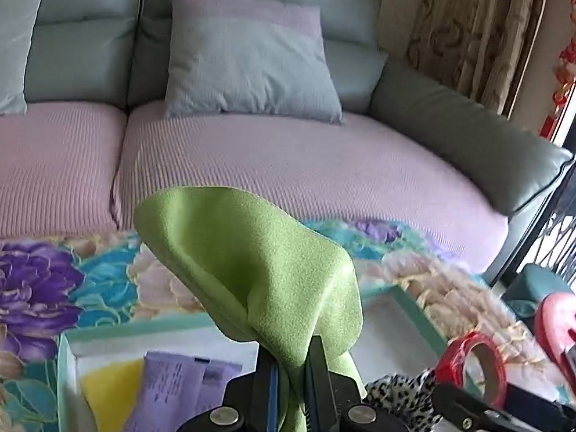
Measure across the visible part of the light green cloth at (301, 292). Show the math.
Actual size ≈ 5.0 cm
Edges: (229, 337), (351, 262)
Size in pixels = sqrt((351 - 229)^2 + (337 - 262)^2) = 143 px
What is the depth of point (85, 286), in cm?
28.4
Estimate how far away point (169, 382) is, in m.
0.182
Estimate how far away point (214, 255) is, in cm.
11.2
